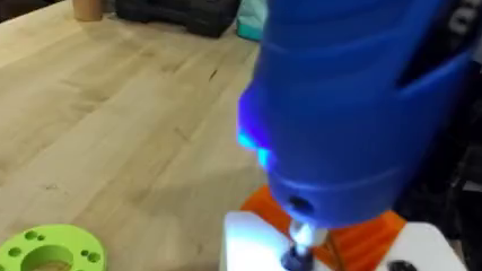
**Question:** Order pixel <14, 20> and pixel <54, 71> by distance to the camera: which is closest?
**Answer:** pixel <54, 71>

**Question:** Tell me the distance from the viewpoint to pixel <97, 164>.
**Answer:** 43.5 cm

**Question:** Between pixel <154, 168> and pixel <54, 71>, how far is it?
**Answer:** 27.6 cm

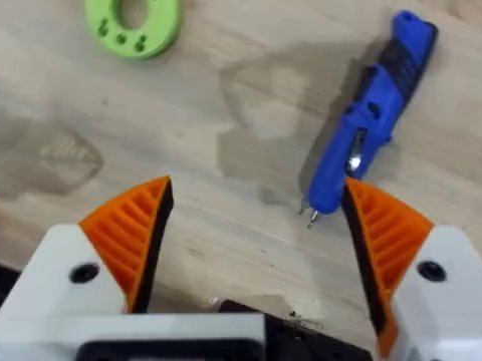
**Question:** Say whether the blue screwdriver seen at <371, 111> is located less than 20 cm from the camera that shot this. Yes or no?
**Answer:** no

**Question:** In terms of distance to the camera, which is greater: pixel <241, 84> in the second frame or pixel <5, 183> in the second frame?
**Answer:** pixel <5, 183> in the second frame

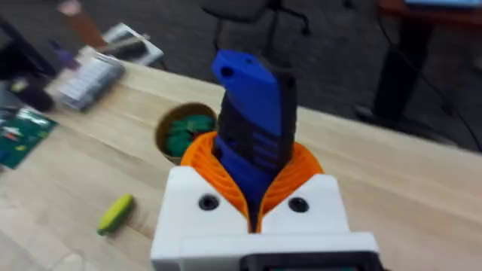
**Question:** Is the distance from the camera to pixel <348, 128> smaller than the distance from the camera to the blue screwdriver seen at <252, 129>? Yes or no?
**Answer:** no

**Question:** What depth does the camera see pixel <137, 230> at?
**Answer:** 57.3 cm

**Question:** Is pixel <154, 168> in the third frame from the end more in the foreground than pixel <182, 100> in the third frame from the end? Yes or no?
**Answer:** yes

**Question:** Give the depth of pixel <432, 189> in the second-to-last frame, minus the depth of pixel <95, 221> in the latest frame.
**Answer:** -21.2 cm

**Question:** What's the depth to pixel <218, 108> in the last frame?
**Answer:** 70.5 cm

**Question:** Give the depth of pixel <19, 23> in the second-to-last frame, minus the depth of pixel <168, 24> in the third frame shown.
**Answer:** -216.7 cm

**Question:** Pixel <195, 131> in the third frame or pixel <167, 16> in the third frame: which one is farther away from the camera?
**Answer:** pixel <167, 16> in the third frame

